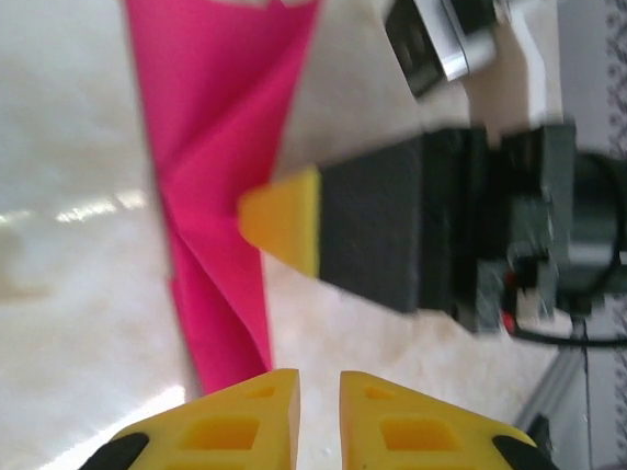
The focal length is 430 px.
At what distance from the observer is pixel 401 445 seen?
0.071 m

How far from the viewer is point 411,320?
0.274 metres

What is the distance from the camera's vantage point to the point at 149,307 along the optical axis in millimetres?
149

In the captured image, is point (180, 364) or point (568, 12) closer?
point (180, 364)

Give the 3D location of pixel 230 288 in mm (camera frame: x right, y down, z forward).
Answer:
(-32, 21, 168)

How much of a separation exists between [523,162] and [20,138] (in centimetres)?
14.0

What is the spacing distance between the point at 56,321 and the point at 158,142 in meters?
0.065

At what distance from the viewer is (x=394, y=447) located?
70 mm

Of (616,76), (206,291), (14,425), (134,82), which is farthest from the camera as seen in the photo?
(616,76)

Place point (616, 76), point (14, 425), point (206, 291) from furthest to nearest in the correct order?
point (616, 76) → point (206, 291) → point (14, 425)

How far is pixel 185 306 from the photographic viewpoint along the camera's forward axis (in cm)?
15.6

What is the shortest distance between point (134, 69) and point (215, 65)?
32mm

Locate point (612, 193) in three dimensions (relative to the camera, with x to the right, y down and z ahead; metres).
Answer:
(0.098, -0.014, 0.139)

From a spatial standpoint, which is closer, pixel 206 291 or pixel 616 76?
pixel 206 291

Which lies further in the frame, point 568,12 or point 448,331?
point 568,12

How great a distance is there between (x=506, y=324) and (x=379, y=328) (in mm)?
125

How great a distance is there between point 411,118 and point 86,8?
0.619 feet

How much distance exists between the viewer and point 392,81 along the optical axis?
252 mm

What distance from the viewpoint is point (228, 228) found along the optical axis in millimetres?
167

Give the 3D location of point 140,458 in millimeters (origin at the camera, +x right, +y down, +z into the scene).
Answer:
(-23, 30, 58)

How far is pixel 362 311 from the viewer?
237 millimetres

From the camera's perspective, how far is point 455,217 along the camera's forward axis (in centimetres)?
13.0

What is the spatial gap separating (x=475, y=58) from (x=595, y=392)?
700mm
